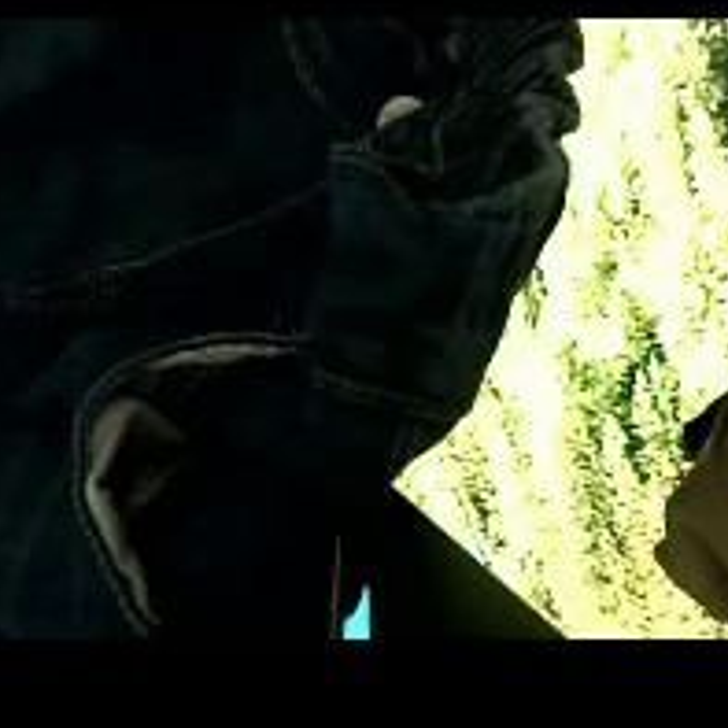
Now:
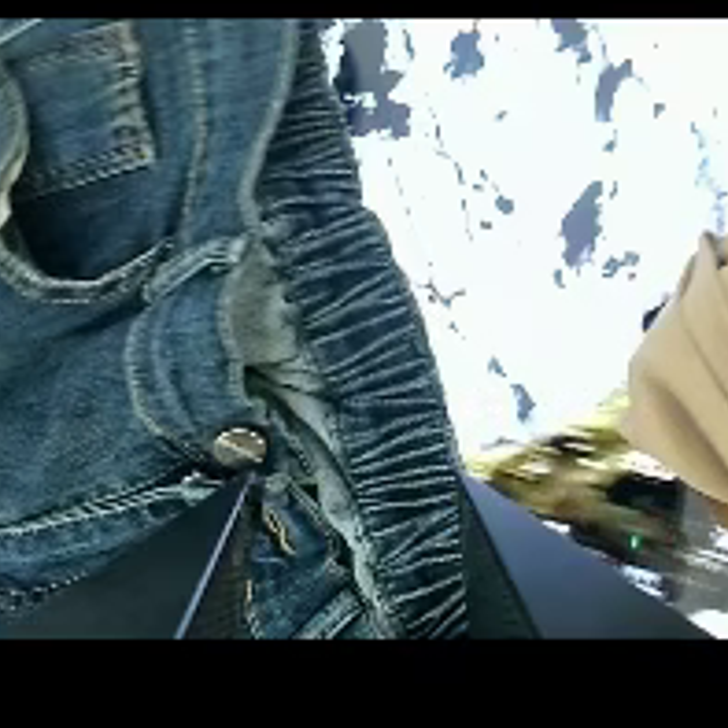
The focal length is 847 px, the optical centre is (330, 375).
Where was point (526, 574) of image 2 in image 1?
on the gripper
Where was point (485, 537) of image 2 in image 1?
on the gripper
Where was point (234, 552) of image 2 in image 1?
on the gripper
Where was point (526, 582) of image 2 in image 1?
on the gripper
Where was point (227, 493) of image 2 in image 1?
on the gripper
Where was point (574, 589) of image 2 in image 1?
on the gripper
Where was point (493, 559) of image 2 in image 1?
on the gripper
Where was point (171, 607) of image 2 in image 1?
on the gripper
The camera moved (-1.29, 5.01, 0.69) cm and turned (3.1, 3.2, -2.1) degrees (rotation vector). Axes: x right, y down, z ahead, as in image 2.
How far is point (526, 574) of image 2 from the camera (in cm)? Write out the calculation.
Match in image 1: it moves with the camera, so can't triangulate
Depth by eye ≈ 14.1 cm
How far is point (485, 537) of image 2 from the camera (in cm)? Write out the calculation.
Match in image 1: it moves with the camera, so can't triangulate
Depth by eye ≈ 16.1 cm
